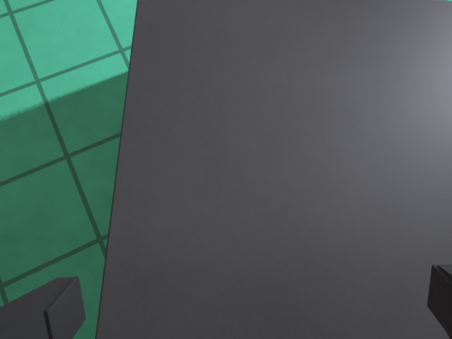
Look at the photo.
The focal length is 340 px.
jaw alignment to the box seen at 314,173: 0.9 in to the right, 1.0 in up
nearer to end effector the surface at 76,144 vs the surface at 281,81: The surface at 281,81
